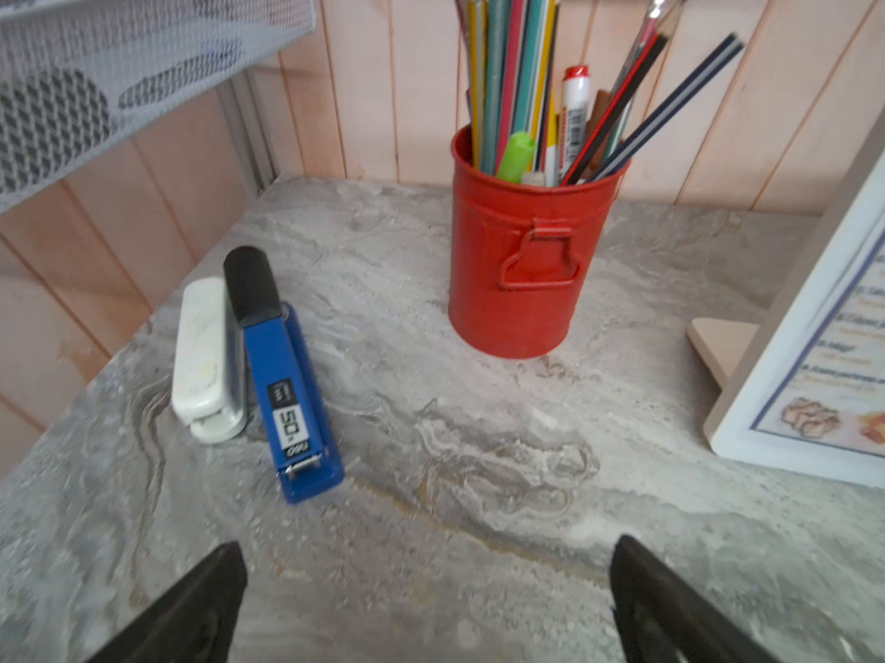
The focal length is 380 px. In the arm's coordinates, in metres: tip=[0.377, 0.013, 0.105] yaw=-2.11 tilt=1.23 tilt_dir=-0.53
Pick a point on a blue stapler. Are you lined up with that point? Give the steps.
Blue stapler: at (285, 376)
Where the gripper would land if lowered straight down: (429, 625)
Gap right in the image ≈ -0.075 m
Gap up in the image ≈ 0.094 m
Image right, in the arm's axes = (cos(yaw), sin(yaw)) = (cos(-2.11), sin(-2.11)) = (-0.513, -0.858)
Image up, in the arm's axes = (-sin(yaw), cos(yaw)) = (0.858, -0.513)
Move = gap right * image right + gap up * image up = -0.075 * (-0.513, -0.858) + 0.094 * (0.858, -0.513) = (0.119, 0.016) m
New position = tip + move = (0.377, 0.013) + (0.119, 0.016) = (0.496, 0.029) m
Distance to move = sqrt(0.119^2 + 0.016^2) = 0.120 m
Lined up (within 0.02 m)? 0.120 >= 0.02, so no
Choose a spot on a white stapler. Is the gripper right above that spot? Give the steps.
White stapler: at (200, 360)
Where the gripper would land if lowered straight down: (429, 625)
Gap right in the image ≈ -0.127 m
Gap up in the image ≈ 0.109 m
Image right, in the arm's axes = (cos(yaw), sin(yaw)) = (cos(-2.11), sin(-2.11)) = (-0.513, -0.858)
Image up, in the arm's axes = (-sin(yaw), cos(yaw)) = (0.858, -0.513)
Move = gap right * image right + gap up * image up = -0.127 * (-0.513, -0.858) + 0.109 * (0.858, -0.513) = (0.159, 0.053) m
New position = tip + move = (0.377, 0.013) + (0.159, 0.053) = (0.536, 0.066) m
Distance to move = sqrt(0.159^2 + 0.053^2) = 0.168 m
Lined up (within 0.02 m)? 0.168 >= 0.02, so no
